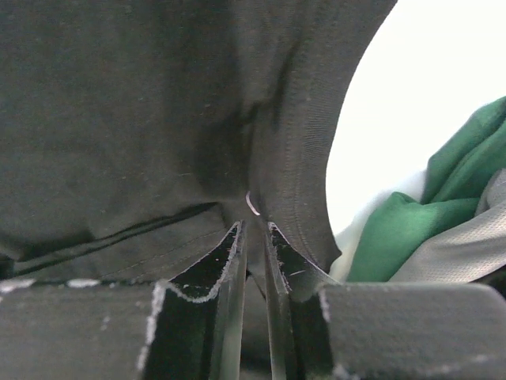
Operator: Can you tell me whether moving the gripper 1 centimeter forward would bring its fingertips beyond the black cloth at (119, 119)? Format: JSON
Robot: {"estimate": false}
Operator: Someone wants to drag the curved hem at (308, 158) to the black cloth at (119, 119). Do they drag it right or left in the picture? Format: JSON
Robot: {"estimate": "left"}
